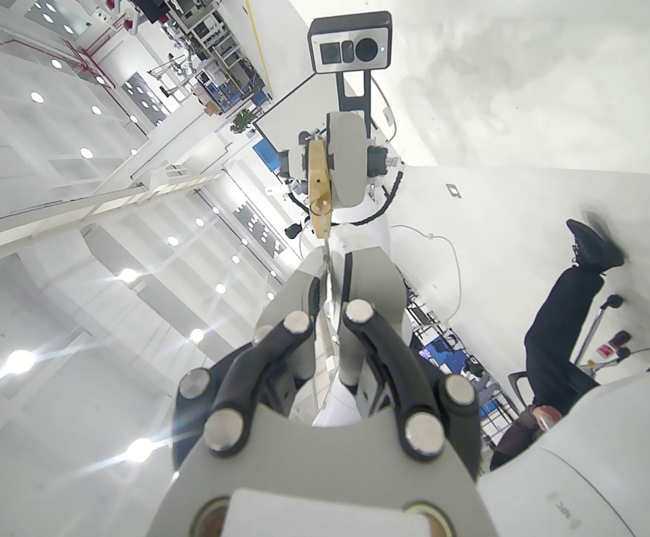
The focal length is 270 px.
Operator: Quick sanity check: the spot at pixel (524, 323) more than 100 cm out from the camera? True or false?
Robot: True
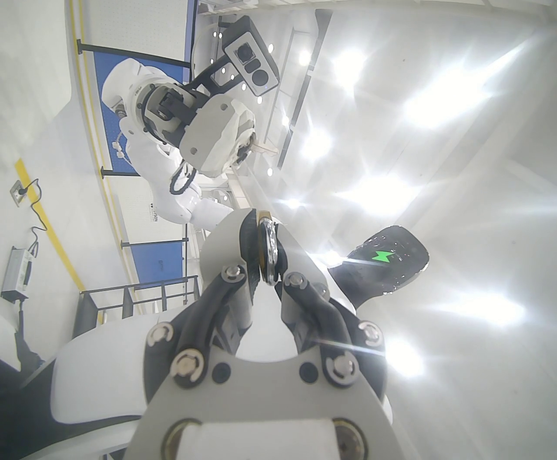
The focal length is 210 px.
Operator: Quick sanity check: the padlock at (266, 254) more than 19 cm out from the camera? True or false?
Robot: False
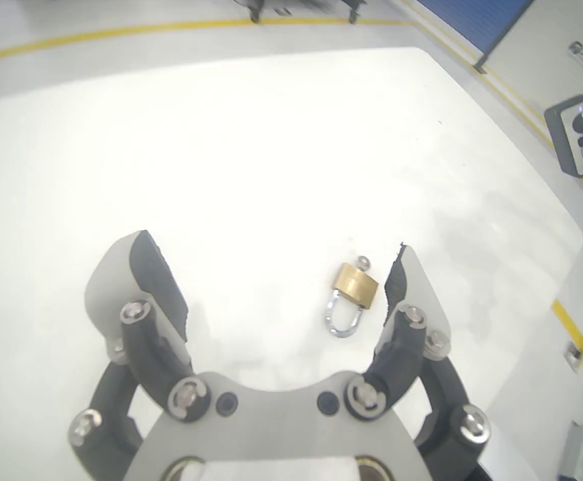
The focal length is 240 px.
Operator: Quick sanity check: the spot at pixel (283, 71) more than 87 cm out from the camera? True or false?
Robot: False
